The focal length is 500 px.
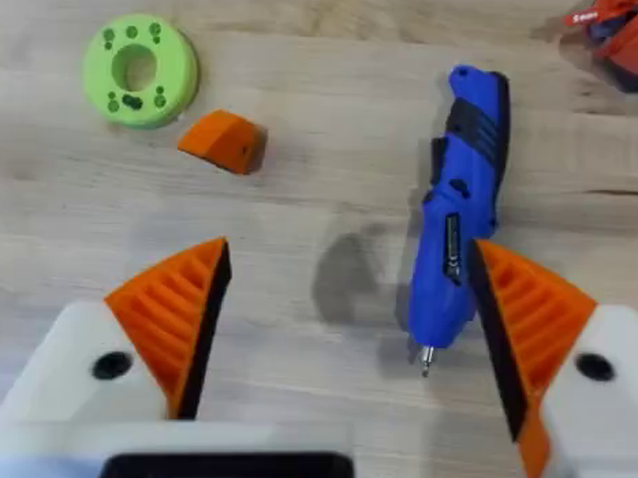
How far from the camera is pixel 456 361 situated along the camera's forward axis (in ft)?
1.257

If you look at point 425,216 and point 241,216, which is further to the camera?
point 241,216

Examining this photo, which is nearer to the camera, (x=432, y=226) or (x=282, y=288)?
(x=432, y=226)

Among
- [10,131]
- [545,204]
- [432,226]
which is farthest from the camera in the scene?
[10,131]

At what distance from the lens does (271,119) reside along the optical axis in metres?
0.403

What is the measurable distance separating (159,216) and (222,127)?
0.117 metres

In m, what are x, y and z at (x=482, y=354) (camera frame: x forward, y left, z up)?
(0.381, -0.127, -0.089)

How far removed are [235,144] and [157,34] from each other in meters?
0.118

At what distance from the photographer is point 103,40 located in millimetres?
402

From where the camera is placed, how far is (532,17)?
0.374 metres

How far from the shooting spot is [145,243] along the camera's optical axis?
1.373ft

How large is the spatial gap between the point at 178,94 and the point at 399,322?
0.813 ft

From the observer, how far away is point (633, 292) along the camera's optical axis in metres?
0.364

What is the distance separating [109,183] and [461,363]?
319mm

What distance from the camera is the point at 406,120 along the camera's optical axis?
1.272ft

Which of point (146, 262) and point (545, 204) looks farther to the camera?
point (146, 262)

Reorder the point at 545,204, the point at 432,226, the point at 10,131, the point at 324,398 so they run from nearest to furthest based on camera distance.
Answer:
the point at 432,226 → the point at 545,204 → the point at 324,398 → the point at 10,131

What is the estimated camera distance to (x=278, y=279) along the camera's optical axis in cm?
40.3

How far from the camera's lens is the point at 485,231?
0.347 meters

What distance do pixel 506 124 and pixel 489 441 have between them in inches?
9.46

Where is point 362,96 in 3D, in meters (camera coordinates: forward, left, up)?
(0.393, -0.035, 0.113)

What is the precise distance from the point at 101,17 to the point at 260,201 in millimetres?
205

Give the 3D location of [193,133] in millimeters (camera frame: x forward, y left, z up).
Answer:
(330, 82, 69)
